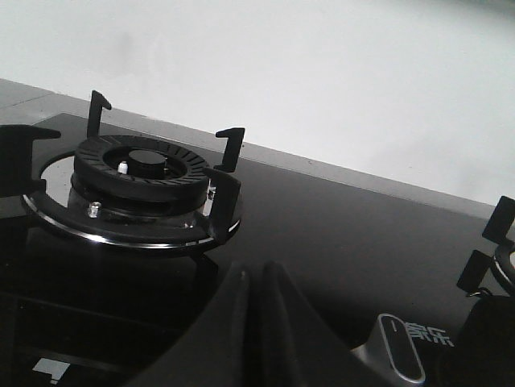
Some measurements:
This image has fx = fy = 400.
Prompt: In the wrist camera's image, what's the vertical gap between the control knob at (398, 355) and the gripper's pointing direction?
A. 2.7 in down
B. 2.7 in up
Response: A

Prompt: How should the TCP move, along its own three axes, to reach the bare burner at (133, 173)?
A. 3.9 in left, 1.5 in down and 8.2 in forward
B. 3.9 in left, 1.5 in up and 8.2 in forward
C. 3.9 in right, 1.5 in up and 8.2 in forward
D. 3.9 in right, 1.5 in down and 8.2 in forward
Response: A

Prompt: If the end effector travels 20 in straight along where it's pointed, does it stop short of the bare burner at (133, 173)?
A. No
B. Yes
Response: A

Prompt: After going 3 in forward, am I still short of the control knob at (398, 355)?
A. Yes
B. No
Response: B

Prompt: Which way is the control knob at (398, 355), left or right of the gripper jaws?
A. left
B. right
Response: B

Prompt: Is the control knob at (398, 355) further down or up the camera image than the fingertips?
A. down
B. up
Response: A

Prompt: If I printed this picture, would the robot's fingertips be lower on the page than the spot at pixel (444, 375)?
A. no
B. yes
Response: A

